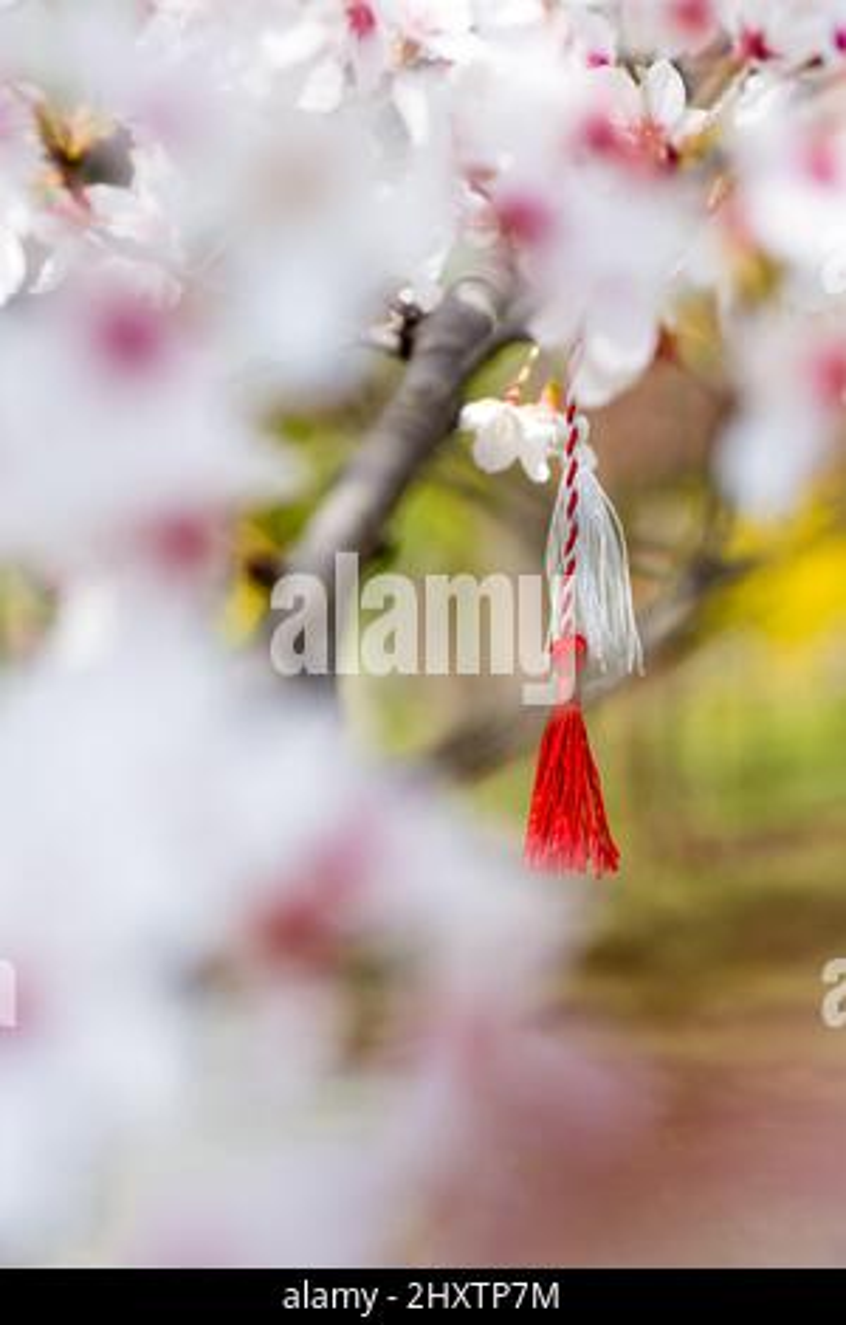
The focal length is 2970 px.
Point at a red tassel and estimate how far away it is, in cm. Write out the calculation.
Pixel: (568, 802)
Opposite edges: (562, 706), (573, 869)
Span in the image = √((573 − 562)² + (869 − 706)²) = 163 px
Real span ≈ 2.8 cm
Depth = focal length × real span / span in the image = 2970 × 2.8 / 163 = 51.0 cm
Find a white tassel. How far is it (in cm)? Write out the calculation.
Pixel: (593, 576)
Opposite edges: (579, 421), (610, 678)
Span in the image = √((610 − 579)² + (678 − 421)²) = 259 px
Real span ≈ 4.4 cm
Depth = focal length × real span / span in the image = 2970 × 4.4 / 259 = 50.5 cm
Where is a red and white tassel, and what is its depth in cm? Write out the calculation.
Pixel: (571, 658)
Opposite edges: (571, 404), (571, 866)
Span in the image = 866 − 404 = 462 px
Real span ≈ 7.9 cm
Depth = focal length × real span / span in the image = 2970 × 7.9 / 462 = 50.8 cm
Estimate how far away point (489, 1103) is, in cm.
34.0
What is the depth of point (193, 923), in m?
0.321
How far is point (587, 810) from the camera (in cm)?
51.6
